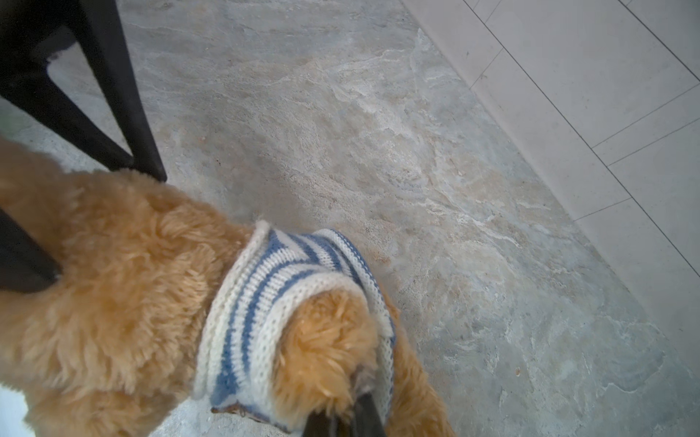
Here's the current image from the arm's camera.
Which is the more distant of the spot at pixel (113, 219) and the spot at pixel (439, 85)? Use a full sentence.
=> Of the spot at pixel (113, 219) and the spot at pixel (439, 85), the more remote from the camera is the spot at pixel (439, 85).
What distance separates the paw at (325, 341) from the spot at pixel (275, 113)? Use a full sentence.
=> The straight-line distance between the paw at (325, 341) and the spot at pixel (275, 113) is 36.1 centimetres.
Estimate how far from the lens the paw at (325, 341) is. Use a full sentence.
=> The distance between the camera and the paw at (325, 341) comes out to 7.6 centimetres.
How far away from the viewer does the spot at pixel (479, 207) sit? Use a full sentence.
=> From where the picture was taken, the spot at pixel (479, 207) is about 40.7 centimetres away.
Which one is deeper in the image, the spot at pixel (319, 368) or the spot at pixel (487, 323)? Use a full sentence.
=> Of the spot at pixel (487, 323) and the spot at pixel (319, 368), the more distant from the viewpoint is the spot at pixel (487, 323).
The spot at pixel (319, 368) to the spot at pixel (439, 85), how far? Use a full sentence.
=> The straight-line distance between the spot at pixel (319, 368) and the spot at pixel (439, 85) is 57.1 centimetres.
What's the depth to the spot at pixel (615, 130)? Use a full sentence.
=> The depth of the spot at pixel (615, 130) is 39.7 centimetres.
